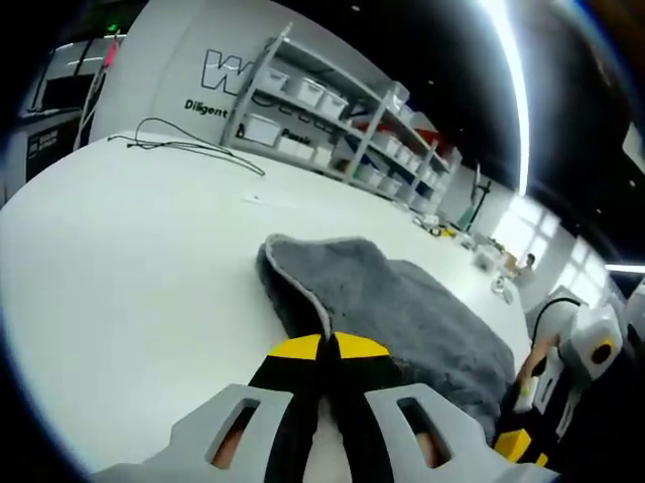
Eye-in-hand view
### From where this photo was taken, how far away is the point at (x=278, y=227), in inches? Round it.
13 inches

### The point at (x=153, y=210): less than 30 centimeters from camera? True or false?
true

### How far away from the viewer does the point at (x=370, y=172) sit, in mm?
3096 millimeters

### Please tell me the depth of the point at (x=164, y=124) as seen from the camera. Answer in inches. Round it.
63 inches

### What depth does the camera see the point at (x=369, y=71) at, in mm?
2472 millimeters

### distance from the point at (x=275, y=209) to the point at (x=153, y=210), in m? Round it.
0.22 meters

